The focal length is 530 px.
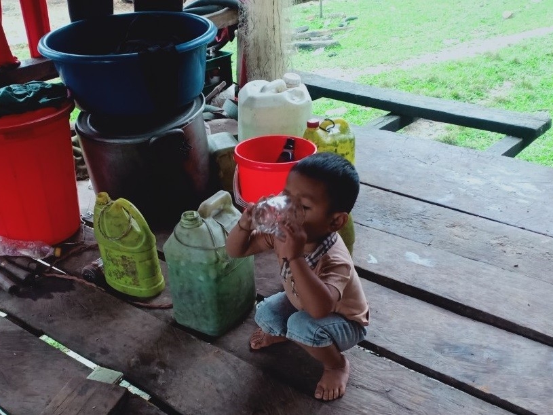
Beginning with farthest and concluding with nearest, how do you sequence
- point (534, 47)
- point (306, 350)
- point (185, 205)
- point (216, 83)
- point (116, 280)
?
point (534, 47) > point (216, 83) > point (185, 205) > point (116, 280) > point (306, 350)

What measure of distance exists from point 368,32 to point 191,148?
5.79 m

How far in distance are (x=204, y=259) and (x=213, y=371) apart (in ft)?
1.16

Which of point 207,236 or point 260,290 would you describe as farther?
point 260,290

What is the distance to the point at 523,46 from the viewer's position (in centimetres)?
629

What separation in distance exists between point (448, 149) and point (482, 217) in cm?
73

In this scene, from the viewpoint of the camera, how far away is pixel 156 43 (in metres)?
2.47

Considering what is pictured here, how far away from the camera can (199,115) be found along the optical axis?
94.8 inches

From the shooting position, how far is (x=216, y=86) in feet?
12.6

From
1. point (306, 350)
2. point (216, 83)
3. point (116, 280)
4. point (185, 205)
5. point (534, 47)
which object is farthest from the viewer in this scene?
point (534, 47)

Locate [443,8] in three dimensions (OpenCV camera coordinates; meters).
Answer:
(2.54, -3.03, 8.21)

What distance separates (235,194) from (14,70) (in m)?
1.26

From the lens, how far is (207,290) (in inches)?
68.6

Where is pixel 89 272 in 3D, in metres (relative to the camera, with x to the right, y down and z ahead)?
(-0.76, 0.26, 2.12)

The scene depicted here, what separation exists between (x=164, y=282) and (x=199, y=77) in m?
0.93

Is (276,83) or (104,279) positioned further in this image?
(276,83)

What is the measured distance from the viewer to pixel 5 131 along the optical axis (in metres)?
2.02

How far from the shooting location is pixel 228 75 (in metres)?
4.01

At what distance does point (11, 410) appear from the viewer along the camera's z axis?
5.14ft

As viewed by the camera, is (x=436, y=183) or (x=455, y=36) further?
(x=455, y=36)

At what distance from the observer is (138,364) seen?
5.69ft

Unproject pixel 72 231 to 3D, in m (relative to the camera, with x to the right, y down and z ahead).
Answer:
(-0.95, 0.11, 2.44)

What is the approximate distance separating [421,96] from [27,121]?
2.47 m
